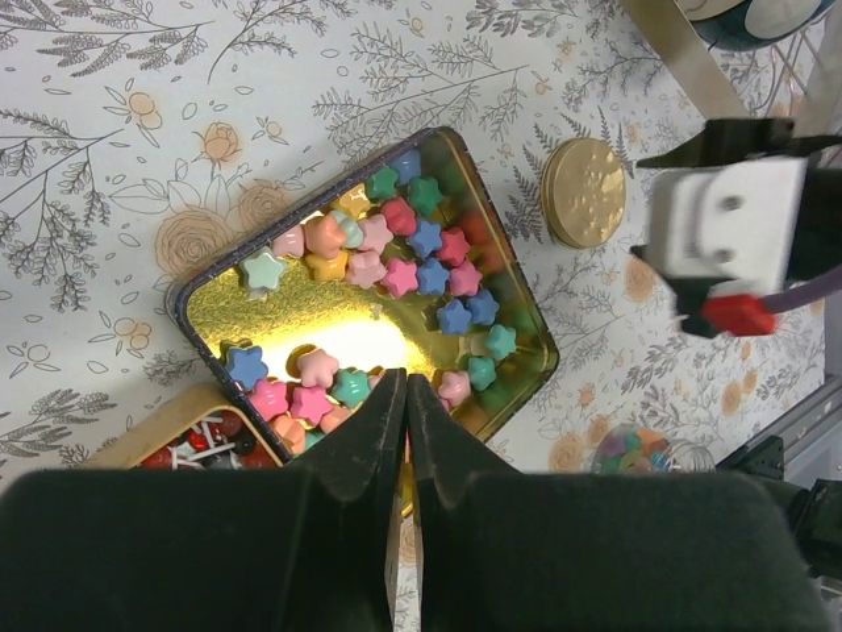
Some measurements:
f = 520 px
The gap between the jaw tips and the round dented gold lid seen at (x=583, y=183) is about 29.7 cm.
Measured against the claw, the rectangular gold candy tin seen at (x=370, y=329) lies left.
